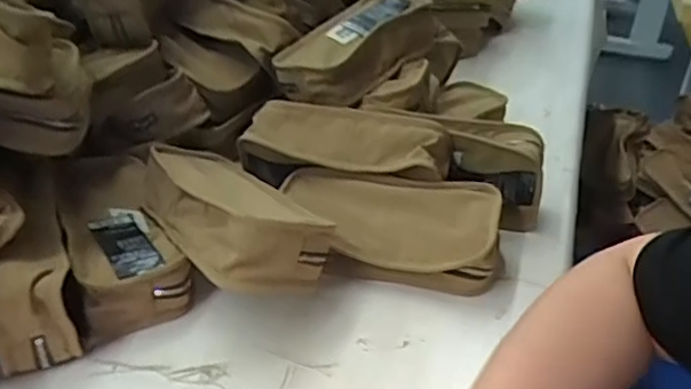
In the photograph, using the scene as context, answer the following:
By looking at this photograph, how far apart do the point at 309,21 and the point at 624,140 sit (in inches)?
27.10

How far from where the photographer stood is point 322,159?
0.594 m

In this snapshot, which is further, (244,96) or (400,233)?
(244,96)

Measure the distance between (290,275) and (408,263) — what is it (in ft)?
0.355

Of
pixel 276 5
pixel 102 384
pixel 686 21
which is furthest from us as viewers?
pixel 686 21

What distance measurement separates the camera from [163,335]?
493 millimetres

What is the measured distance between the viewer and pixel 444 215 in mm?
545

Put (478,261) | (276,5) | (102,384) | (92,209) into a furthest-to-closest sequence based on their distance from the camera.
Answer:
(276,5), (92,209), (478,261), (102,384)

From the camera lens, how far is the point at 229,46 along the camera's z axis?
730 millimetres

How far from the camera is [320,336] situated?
0.492 metres

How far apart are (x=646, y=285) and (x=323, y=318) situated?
239 millimetres

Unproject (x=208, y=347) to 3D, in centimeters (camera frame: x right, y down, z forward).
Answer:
(-9.9, 11.1, 47.8)

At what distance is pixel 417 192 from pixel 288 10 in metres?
0.316

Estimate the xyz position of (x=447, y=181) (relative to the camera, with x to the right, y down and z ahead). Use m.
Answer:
(0.087, -0.011, 0.560)

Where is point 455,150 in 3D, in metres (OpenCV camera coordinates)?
(0.099, -0.040, 0.595)

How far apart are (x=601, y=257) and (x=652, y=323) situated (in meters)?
0.061

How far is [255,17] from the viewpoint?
71.7cm

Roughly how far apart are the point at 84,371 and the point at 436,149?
1.074ft

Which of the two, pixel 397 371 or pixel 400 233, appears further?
pixel 400 233

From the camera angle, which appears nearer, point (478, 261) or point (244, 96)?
point (478, 261)

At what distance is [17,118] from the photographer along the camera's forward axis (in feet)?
1.612

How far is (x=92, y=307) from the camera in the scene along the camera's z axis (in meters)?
0.476

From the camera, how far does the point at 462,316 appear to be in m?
0.511
